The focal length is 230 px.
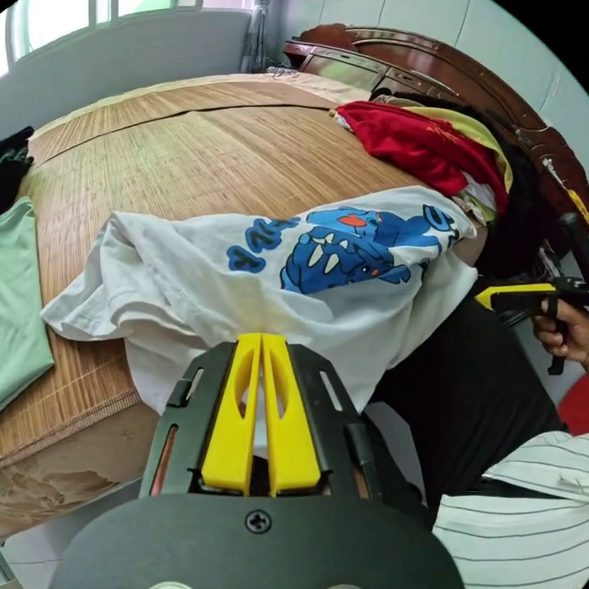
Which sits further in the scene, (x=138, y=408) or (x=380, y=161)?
(x=380, y=161)

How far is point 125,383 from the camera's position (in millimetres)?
184

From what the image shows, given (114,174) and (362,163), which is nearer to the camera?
(114,174)

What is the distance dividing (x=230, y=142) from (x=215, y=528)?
69.2cm

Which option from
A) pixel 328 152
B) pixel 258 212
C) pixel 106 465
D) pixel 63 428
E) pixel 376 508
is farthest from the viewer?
pixel 328 152

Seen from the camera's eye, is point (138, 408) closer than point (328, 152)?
Yes

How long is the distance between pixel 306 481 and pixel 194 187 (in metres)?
0.468

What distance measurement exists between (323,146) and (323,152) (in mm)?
57

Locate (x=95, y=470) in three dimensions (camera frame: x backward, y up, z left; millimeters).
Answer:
(-163, -216, 253)

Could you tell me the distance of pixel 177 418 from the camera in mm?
65

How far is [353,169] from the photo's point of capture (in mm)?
567

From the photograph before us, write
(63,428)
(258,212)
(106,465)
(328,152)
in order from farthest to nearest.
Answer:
(328,152) → (258,212) → (106,465) → (63,428)

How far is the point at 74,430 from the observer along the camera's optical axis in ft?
0.459

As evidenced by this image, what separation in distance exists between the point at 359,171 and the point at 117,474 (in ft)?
2.608

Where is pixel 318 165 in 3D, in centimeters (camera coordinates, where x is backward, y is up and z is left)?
(-52.9, 31.2, -6.4)

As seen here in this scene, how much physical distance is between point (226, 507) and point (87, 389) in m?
0.248

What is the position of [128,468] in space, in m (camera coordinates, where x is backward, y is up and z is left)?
(-0.201, -0.231, 0.226)

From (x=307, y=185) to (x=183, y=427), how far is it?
483mm

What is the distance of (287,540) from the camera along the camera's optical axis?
0.033 meters

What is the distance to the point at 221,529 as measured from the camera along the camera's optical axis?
33 mm

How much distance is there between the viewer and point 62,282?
231mm

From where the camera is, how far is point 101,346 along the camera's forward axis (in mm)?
199

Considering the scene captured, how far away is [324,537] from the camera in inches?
1.34
